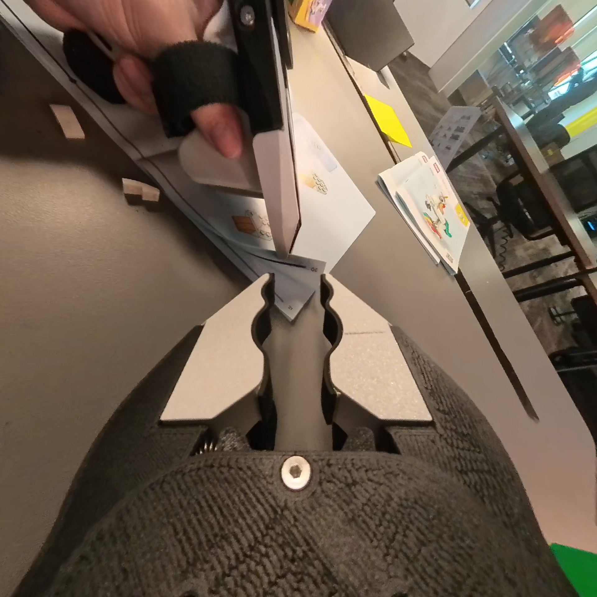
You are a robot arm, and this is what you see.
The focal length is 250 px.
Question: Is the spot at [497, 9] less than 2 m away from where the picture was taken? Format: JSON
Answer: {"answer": false}

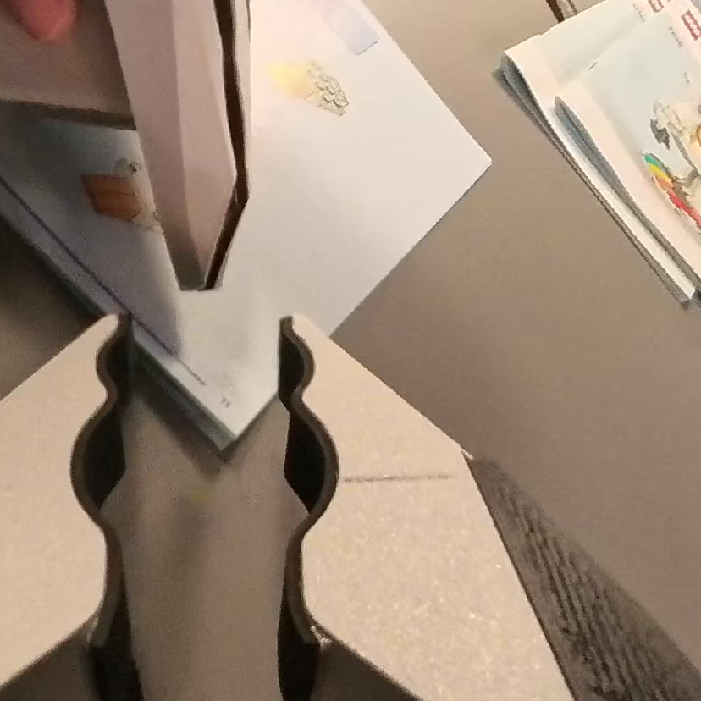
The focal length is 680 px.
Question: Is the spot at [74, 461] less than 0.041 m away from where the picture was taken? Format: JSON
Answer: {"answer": false}

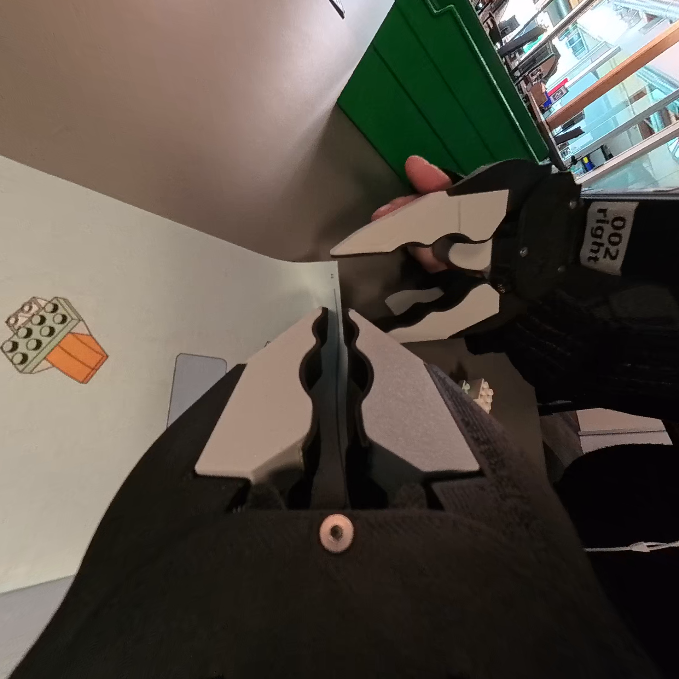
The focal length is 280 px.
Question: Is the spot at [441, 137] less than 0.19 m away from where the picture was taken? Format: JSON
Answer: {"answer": false}

